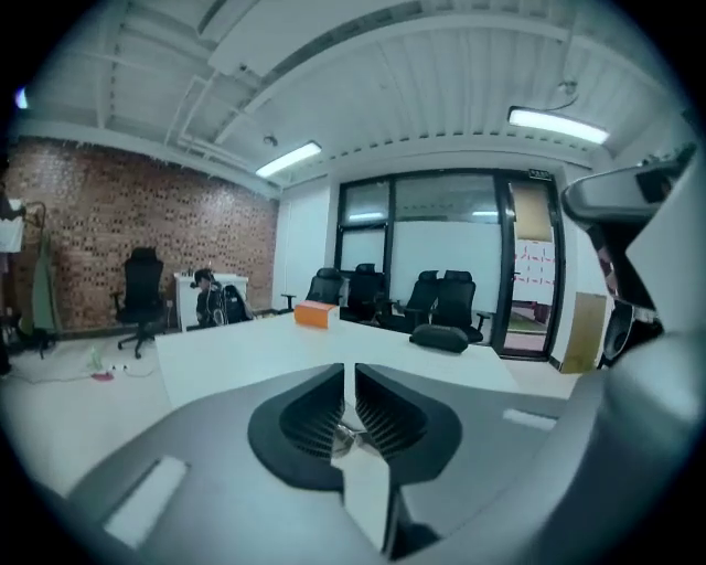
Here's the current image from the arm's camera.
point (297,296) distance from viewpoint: 297.7cm
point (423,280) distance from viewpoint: 216.0cm
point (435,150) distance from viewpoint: 175.3cm
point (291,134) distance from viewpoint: 183.1cm
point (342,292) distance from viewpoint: 303.0cm
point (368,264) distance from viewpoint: 248.1cm
